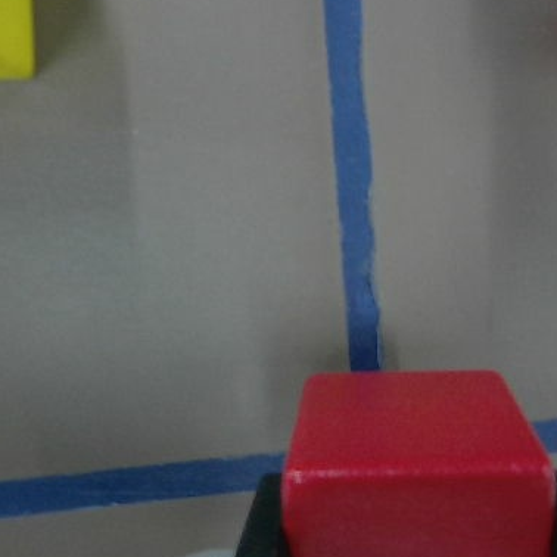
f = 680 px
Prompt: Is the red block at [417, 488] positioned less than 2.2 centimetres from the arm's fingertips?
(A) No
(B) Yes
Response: A

